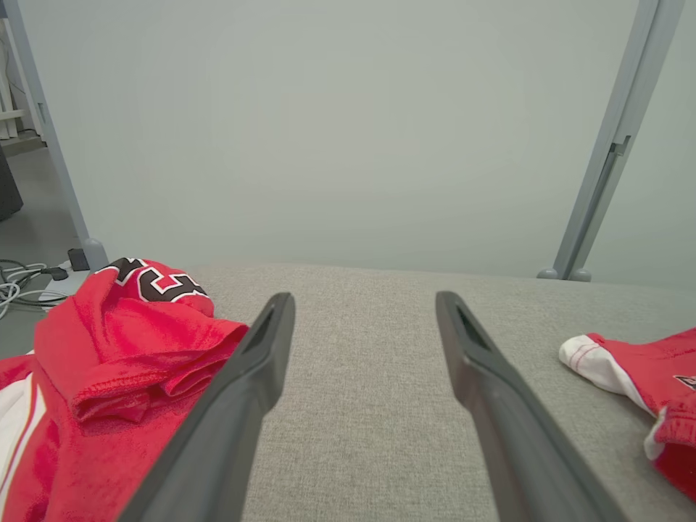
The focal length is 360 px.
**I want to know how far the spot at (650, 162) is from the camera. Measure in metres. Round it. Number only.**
0.59

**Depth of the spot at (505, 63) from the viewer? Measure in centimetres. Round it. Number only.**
55

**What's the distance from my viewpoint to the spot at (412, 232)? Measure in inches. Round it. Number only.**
27

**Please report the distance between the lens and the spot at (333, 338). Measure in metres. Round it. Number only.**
0.30

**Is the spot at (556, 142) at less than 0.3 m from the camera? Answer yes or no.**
No

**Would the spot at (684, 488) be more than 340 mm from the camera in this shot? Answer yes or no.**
No

